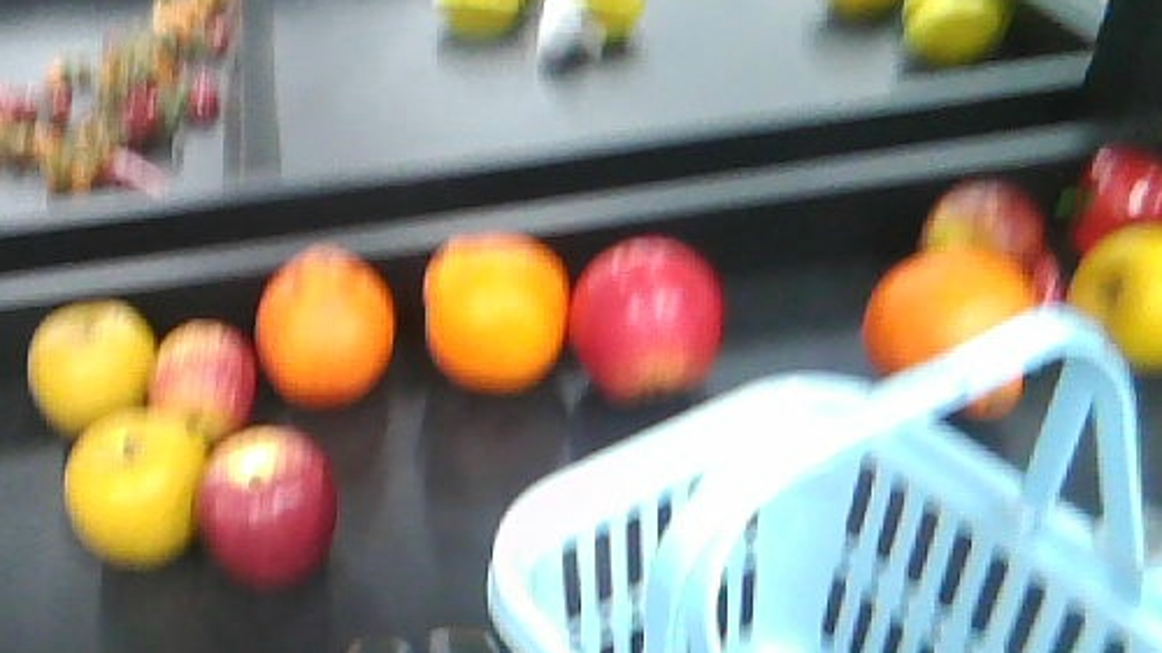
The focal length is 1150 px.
An arm moving in from the image's right side grabs the first object it reaches horizontally. Which is it, the orange at pixel column 493, row 286 or the basket handle?
the basket handle
From the camera's view, which side of the basket handle should you push, left or right, to slide it away from the orange at pixel column 493, row 286?
left
After rotating the image 180 degrees, would the basket handle be shown lower than the orange at pixel column 493, row 286?
no
Relative to the basket handle, does the orange at pixel column 493, row 286 belong to the background or the foreground of the shot?
the background
If your eyes travel up the frame, which of the orange at pixel column 493, row 286 or the basket handle is the final one they meet?
the orange
Suppose one were moved onto the camera's line of sight to the other, both keeping their distances. Which of the basket handle or the orange at pixel column 493, row 286 would do the blocking?
the basket handle
